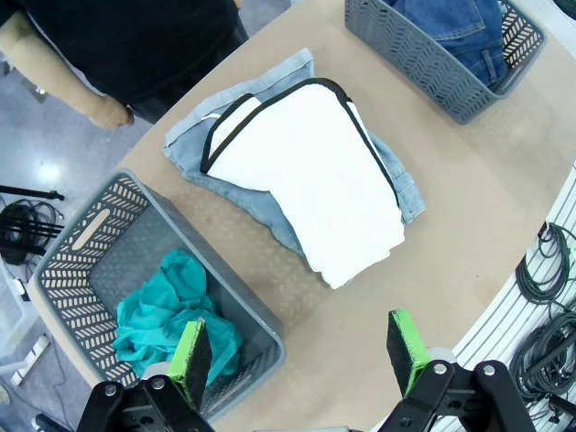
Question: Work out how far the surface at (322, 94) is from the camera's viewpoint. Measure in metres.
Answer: 0.451 m

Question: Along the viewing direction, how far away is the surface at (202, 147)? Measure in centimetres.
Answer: 47.2 cm

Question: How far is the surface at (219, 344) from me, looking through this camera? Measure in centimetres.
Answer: 38.7 cm

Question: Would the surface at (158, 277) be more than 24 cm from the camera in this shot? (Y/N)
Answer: Y

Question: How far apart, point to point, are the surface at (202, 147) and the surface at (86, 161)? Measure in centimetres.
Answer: 134.9 cm

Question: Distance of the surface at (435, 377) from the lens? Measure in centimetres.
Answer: 8.5 cm

